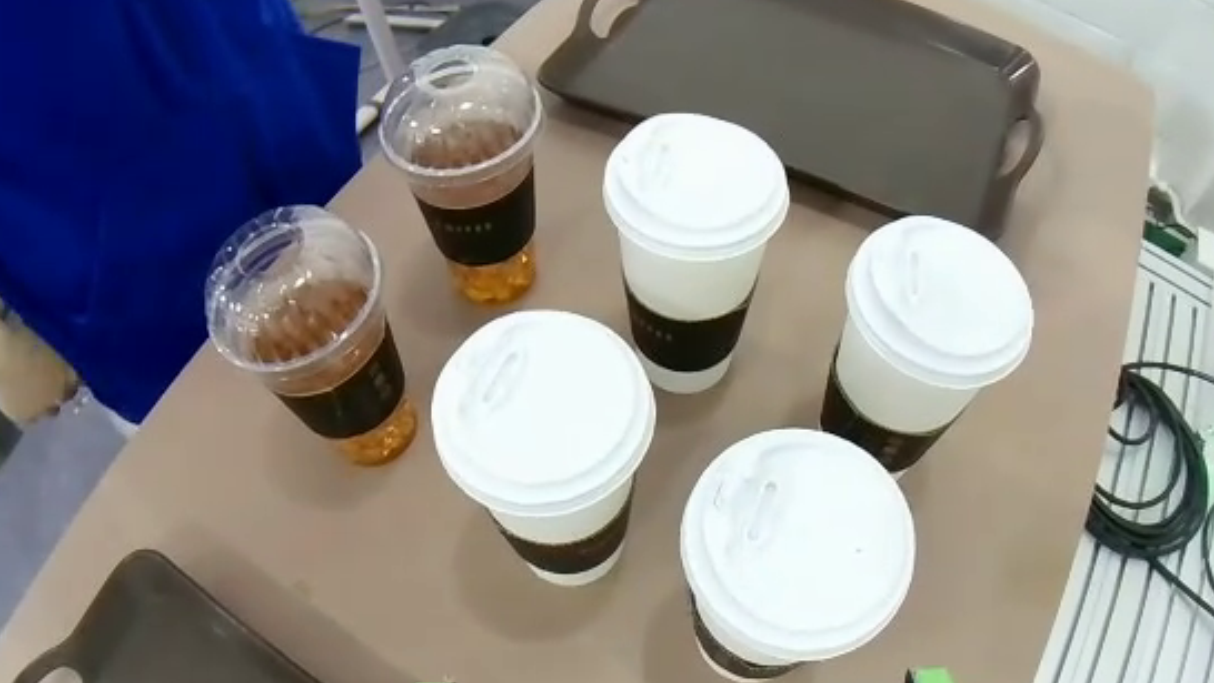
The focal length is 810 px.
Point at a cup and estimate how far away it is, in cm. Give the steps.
Position in the image: (694, 187)
Edge pixels: (622, 265), (773, 234)
Apparent size = √((773 − 622)² + (265 − 234)²) = 154 px
Actual size ≈ 7.6 cm
Distance from the camera = focal length × actual size / apparent size = 810 × 7.6 / 154 = 40.0 cm
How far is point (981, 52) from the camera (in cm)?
65.2
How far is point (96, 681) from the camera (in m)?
0.41
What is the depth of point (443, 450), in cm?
30.7
